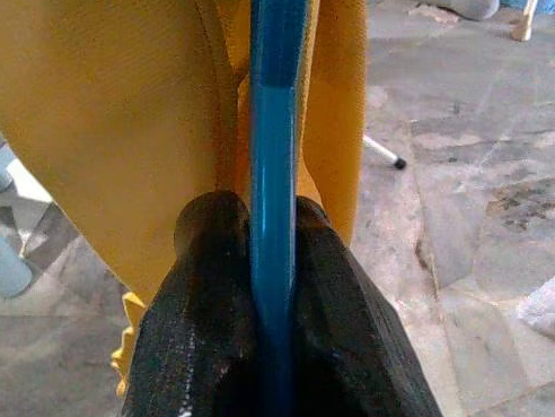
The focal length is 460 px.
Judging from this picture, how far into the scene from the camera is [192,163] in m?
0.109

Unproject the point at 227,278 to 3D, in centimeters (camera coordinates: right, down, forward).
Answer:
(-0.7, 1.0, 6.5)

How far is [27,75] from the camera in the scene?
0.326 feet

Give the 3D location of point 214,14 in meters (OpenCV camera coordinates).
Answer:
(-0.012, -0.038, 0.089)

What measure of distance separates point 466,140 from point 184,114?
1.332 meters

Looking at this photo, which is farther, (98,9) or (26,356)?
(26,356)

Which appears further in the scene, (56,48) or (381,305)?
(56,48)

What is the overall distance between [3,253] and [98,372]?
31.2 cm

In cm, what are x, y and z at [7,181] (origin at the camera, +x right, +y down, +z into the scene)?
(-71.8, -7.2, 116.6)

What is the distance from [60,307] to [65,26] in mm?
956

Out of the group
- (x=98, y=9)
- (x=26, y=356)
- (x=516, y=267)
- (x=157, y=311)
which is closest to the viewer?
(x=157, y=311)

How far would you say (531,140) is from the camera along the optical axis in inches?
51.45

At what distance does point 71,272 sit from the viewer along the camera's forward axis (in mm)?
982

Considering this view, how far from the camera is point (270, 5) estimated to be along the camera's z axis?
6.4 cm

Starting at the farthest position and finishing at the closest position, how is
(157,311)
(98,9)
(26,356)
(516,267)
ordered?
1. (516,267)
2. (26,356)
3. (98,9)
4. (157,311)

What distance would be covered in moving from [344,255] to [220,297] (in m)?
0.021

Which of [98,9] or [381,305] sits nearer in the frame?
[381,305]

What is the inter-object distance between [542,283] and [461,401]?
332mm

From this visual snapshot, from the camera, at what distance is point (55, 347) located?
865 millimetres

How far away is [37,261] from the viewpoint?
1.002 m

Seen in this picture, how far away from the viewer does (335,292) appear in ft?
0.206

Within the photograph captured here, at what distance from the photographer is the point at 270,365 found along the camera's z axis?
0.063 metres

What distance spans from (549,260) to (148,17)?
1.121 metres
